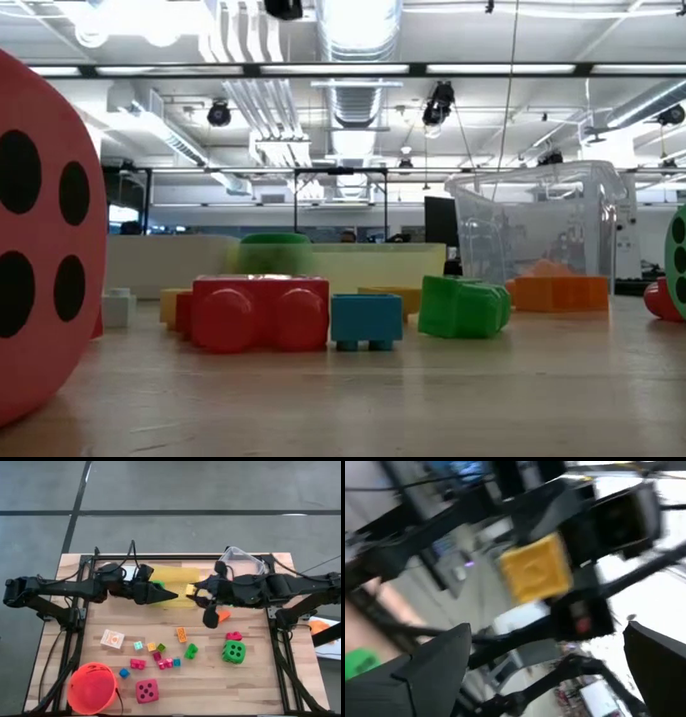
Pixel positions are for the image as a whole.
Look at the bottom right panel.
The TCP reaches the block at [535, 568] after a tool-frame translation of 0.4 centimeters to the left, 2.4 centimeters up and 2.8 centimeters forward.
